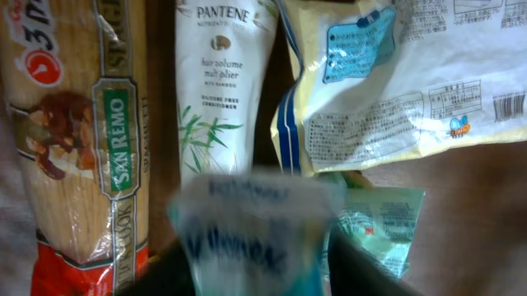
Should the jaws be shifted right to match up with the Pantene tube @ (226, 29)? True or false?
False.
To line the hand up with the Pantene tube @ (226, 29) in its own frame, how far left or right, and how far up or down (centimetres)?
Left 2.1 cm, up 6.7 cm.
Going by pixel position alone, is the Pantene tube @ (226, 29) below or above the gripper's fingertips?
Above.
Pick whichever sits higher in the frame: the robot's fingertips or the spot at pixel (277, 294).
The robot's fingertips.
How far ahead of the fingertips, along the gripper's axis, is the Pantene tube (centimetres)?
9.5 cm.
